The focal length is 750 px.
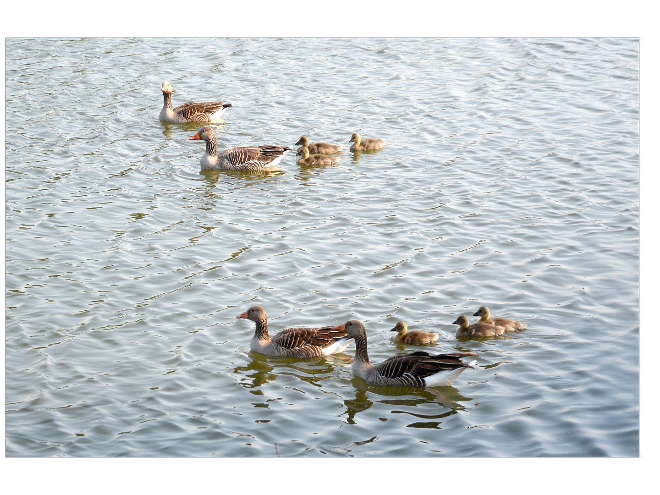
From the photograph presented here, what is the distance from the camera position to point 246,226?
15202 mm

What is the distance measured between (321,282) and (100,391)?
14.4 ft

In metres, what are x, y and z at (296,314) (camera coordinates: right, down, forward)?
(-0.53, 1.08, 12.04)

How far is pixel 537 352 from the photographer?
10945 millimetres

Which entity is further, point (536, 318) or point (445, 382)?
point (536, 318)

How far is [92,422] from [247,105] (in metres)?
14.4

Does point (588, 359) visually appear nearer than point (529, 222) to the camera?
Yes

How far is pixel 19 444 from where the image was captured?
28.6ft

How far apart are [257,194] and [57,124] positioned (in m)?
6.42

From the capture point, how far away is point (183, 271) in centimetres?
1325

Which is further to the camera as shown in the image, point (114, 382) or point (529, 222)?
point (529, 222)

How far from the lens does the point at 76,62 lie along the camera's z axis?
2403 cm

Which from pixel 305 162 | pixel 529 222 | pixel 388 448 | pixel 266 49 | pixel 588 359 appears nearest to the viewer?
pixel 388 448

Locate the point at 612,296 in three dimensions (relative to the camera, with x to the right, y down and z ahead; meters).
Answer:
(4.72, 0.82, 12.61)

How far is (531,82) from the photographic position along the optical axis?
23847 millimetres

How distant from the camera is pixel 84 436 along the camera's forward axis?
29.3 feet

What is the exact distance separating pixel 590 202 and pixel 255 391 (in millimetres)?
9531

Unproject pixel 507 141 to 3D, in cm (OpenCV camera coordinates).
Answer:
(464, -278, 1975)

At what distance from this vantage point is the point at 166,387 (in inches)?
395

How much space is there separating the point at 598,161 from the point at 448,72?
7.80m

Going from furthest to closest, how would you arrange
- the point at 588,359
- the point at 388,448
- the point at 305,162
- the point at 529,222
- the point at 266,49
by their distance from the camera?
the point at 266,49
the point at 305,162
the point at 529,222
the point at 588,359
the point at 388,448

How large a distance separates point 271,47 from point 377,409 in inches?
757

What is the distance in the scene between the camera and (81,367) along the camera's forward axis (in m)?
10.5
